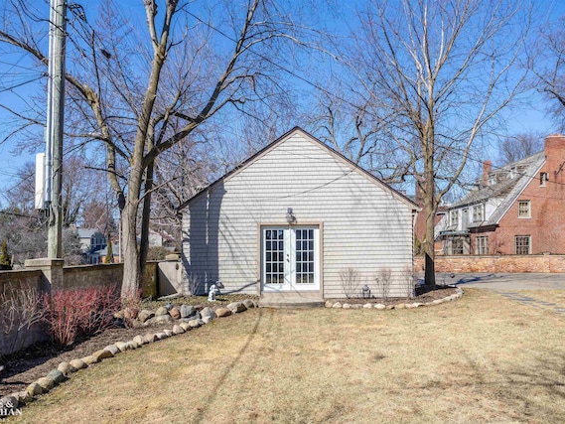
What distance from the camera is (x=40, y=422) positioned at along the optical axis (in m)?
4.43

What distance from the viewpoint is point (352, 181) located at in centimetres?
1266

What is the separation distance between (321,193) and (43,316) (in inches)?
300

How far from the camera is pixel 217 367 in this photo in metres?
6.24

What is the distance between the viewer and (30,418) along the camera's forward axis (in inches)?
179

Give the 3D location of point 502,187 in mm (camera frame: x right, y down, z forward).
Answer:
(12623, -1422, 25616)

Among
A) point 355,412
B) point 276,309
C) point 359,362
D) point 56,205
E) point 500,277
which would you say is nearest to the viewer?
point 355,412

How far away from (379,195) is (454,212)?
25.5 m

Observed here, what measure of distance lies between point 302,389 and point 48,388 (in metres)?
3.08

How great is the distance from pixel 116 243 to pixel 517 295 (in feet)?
142

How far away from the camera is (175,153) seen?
1563cm

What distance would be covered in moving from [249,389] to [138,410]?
4.20 ft

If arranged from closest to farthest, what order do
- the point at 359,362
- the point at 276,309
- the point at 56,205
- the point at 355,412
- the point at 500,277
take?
the point at 355,412 → the point at 359,362 → the point at 56,205 → the point at 276,309 → the point at 500,277

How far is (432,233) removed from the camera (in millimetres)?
15095

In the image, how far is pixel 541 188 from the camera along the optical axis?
28019 millimetres

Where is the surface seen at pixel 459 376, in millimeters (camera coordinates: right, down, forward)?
(2251, 2100, 5694)

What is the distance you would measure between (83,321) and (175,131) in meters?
7.91

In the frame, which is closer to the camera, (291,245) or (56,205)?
(56,205)

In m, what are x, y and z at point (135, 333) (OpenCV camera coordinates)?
(-2.79, 2.30, 8.42)

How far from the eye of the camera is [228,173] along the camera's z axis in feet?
42.0

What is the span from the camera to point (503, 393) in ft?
16.6

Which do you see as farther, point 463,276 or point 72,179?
point 463,276

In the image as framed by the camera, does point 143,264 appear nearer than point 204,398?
No
